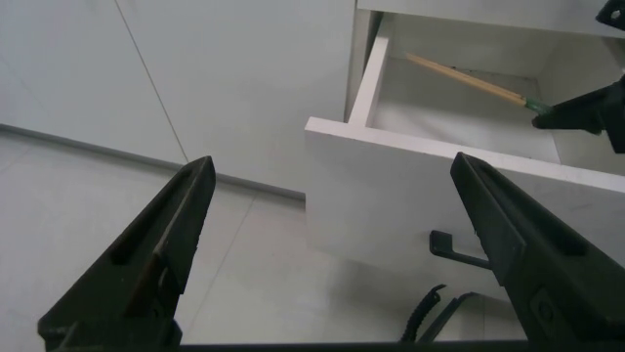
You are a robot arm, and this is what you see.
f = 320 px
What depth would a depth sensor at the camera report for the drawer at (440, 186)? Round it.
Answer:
The depth is 27 centimetres.
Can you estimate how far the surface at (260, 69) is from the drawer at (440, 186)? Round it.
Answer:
37 centimetres
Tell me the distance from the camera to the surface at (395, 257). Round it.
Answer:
Somewhere near 37 centimetres.
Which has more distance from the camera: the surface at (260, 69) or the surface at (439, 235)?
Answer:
The surface at (260, 69) is further.
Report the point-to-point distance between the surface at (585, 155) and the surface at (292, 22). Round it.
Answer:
Approximately 44 centimetres.
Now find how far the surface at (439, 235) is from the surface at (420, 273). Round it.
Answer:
Estimated: 9 centimetres.
